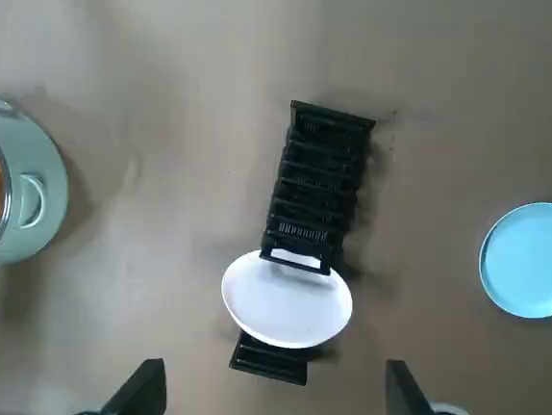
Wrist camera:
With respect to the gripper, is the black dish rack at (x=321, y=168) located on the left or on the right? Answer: Right.
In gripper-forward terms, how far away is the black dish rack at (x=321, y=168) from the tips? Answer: Roughly 419mm.
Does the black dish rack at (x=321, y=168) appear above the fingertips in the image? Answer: Yes.
